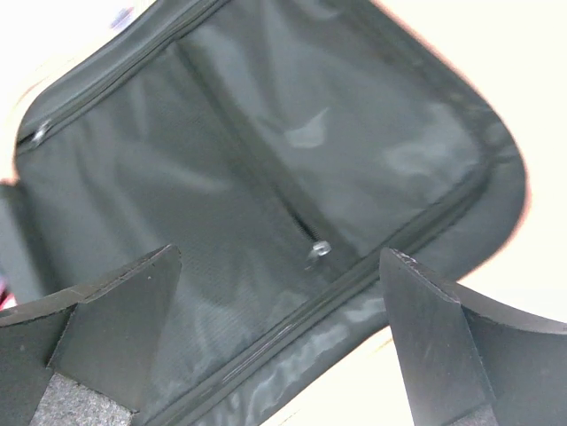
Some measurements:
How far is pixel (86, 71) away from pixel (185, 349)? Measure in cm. 30.3 centimetres.
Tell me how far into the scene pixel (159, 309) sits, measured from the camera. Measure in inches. 5.0 inches.
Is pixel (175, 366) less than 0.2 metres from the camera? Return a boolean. False
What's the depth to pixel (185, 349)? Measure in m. 0.268 metres.
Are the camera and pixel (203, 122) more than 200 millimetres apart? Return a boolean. True
